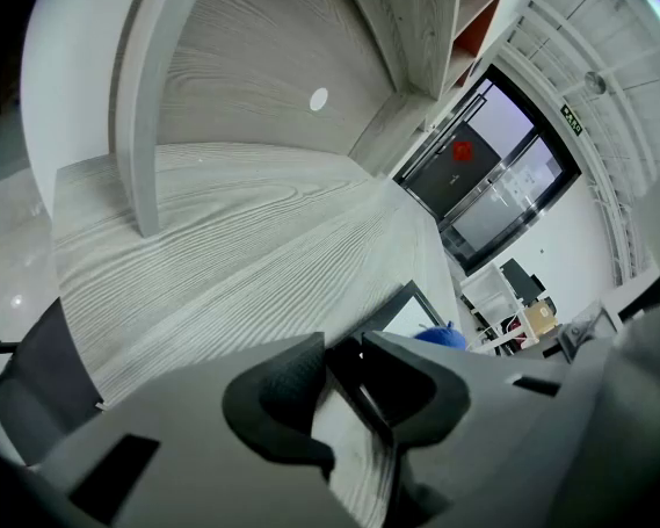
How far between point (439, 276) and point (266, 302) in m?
0.319

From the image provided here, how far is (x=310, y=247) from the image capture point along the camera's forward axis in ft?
0.530

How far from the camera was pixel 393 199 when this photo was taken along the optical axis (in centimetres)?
50.6

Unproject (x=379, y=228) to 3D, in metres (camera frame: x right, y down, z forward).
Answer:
(0.084, -0.061, 0.284)

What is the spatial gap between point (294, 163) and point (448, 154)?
253.6 centimetres

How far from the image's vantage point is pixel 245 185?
167 mm

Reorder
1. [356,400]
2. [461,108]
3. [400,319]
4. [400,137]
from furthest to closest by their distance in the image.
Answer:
[461,108]
[400,137]
[400,319]
[356,400]

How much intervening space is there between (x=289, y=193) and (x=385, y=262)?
0.151 m

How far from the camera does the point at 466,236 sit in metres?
2.114

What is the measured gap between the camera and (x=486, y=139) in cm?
142.2

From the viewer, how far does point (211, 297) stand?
91mm

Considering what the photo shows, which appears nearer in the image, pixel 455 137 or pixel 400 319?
pixel 400 319

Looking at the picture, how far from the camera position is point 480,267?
208.0 centimetres

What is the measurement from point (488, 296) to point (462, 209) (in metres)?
1.372

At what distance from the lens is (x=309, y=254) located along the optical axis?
0.156 meters

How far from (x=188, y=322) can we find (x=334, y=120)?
0.477 metres

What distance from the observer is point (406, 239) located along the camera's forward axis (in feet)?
1.071

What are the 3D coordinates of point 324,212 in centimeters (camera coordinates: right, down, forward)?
(-0.8, -6.5, 21.5)

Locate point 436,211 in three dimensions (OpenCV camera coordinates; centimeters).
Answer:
(153.4, -74.2, 218.8)

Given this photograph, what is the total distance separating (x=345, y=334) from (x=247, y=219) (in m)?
0.122

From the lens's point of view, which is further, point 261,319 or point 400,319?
point 400,319

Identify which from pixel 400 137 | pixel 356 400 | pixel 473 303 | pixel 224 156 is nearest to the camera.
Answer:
pixel 356 400

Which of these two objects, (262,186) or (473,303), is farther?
(473,303)
